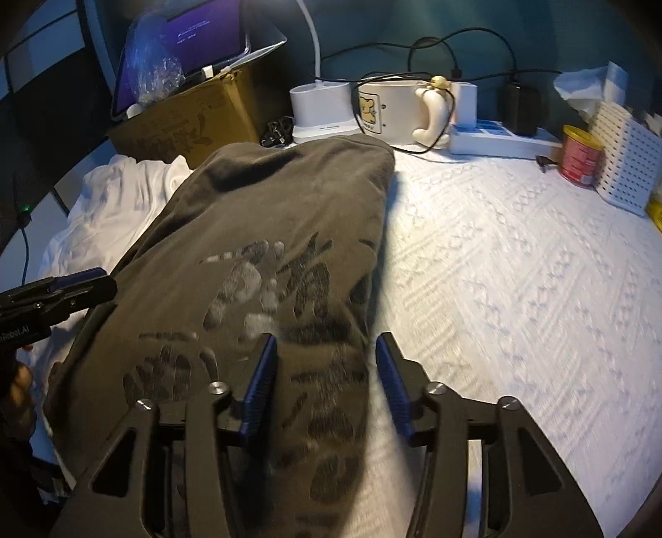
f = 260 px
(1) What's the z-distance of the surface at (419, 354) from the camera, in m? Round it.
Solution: Around 0.13 m.
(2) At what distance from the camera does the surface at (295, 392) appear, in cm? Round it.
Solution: The surface at (295, 392) sits about 11 cm away.
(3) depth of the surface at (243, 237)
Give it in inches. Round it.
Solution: The surface at (243, 237) sits about 7 in away.
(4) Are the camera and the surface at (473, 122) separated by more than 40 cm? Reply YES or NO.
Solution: NO
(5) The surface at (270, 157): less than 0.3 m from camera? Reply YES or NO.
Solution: YES
